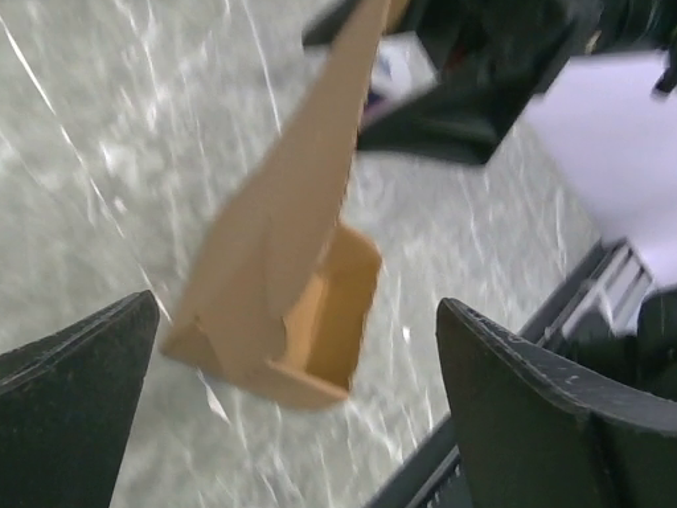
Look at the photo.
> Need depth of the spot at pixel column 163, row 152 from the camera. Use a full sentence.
In camera coordinates, the spot at pixel column 163, row 152 has a depth of 0.361 m.
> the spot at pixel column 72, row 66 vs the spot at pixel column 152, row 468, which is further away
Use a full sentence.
From the camera's viewpoint, the farther of the spot at pixel column 72, row 66 and the spot at pixel column 152, row 468 is the spot at pixel column 72, row 66.
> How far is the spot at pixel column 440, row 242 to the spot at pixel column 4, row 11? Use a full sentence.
The distance of the spot at pixel column 440, row 242 from the spot at pixel column 4, row 11 is about 0.397 m.
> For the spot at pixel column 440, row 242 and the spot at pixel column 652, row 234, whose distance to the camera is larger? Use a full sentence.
Given the spot at pixel column 440, row 242 and the spot at pixel column 652, row 234, the farther one from the lens is the spot at pixel column 652, row 234.
